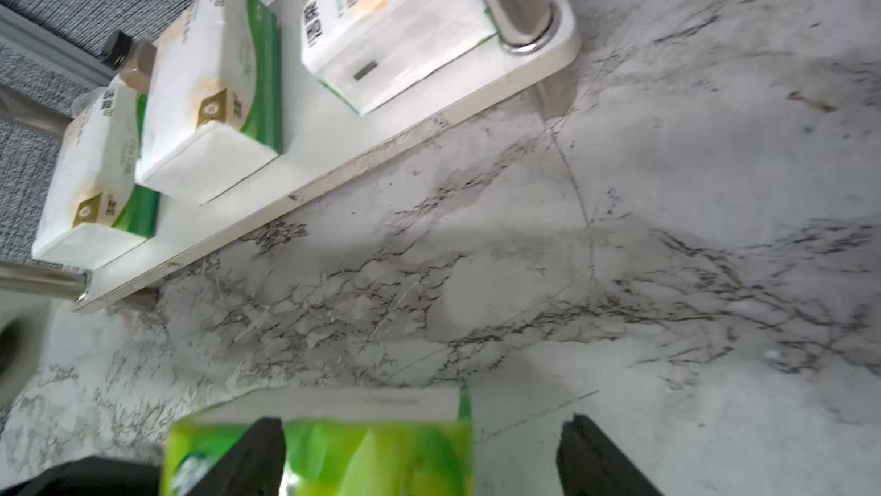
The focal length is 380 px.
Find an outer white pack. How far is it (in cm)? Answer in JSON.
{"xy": [213, 136], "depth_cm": 24.1}
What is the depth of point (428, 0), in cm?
17.7
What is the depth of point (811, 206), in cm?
16.8
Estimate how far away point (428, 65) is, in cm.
20.9
